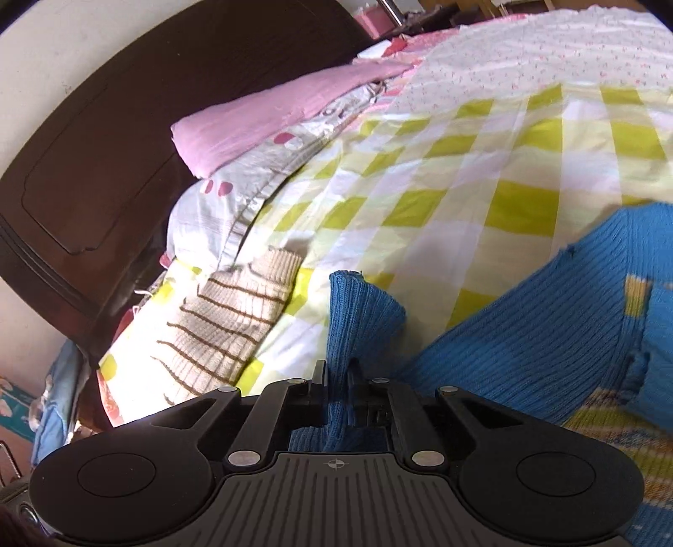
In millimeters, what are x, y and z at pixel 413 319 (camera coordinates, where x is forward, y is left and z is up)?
(220, -55, -21)

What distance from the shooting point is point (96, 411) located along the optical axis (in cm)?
50.3

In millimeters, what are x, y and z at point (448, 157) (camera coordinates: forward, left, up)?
(326, -129, 154)

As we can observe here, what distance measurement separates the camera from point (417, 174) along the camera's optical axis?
341 mm

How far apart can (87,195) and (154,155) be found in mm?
230

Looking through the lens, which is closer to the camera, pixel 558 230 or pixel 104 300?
pixel 558 230

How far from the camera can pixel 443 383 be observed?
171 millimetres

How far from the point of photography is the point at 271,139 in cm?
59.6

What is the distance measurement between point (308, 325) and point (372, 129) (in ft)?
1.349

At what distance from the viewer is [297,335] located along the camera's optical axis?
1.015ft

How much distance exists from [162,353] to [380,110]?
2.007 feet

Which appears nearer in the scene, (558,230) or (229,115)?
(558,230)

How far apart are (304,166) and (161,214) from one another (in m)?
0.491

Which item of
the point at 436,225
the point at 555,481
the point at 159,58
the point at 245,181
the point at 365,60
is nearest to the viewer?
the point at 555,481

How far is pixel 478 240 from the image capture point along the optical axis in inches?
8.84

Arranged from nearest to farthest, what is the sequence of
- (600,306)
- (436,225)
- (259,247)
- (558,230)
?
(600,306) < (558,230) < (436,225) < (259,247)

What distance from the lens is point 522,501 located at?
3.9 centimetres

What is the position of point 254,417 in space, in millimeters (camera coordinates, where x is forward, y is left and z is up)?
(73, 21, -32)

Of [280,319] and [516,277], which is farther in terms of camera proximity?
[280,319]

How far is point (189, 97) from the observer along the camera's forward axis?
2.454 ft

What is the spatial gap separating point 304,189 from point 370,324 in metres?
0.414

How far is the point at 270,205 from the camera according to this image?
1.798ft

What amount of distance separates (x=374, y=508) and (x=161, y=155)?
0.973 metres
